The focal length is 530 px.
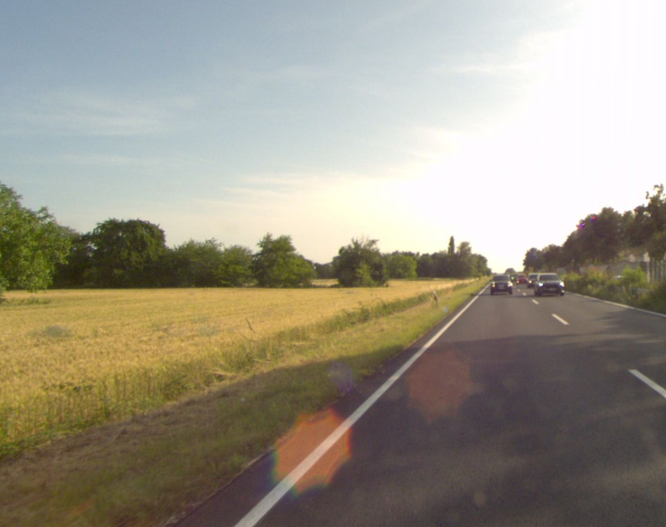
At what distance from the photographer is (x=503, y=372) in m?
8.47

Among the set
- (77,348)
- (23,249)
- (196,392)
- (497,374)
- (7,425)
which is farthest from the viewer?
(23,249)

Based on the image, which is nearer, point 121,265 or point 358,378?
point 358,378

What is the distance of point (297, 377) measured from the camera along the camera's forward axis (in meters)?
10.2

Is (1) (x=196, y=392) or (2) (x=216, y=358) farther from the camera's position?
(2) (x=216, y=358)

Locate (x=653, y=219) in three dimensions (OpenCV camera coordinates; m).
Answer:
(45.43, -6.46, 66.63)

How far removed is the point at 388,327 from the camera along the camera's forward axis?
1827cm

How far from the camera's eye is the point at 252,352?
53.8 ft

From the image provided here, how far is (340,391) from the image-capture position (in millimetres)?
7797

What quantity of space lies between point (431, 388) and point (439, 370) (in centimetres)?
149

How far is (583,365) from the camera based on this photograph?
862 cm

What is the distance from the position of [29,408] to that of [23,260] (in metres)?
37.6

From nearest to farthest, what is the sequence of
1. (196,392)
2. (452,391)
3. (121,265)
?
(452,391) → (196,392) → (121,265)

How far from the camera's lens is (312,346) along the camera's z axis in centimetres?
1941

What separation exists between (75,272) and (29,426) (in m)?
89.9

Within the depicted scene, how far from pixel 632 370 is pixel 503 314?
1282 cm

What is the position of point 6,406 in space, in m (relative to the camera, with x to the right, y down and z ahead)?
(-4.65, 2.23, 10.02)

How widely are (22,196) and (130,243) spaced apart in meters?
42.6

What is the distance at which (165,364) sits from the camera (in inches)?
539

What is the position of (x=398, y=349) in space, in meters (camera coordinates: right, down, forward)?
(1.54, 1.89, 11.71)

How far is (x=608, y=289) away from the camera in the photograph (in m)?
30.0

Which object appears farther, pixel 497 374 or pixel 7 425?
pixel 7 425

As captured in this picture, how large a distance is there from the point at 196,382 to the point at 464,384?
7.30 metres
